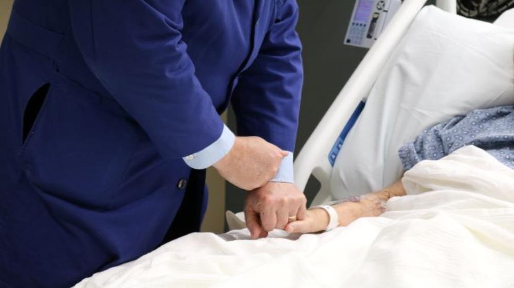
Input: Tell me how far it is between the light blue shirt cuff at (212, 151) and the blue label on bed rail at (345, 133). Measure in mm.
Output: around 647 mm
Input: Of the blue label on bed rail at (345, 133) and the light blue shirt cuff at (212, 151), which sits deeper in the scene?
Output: the blue label on bed rail
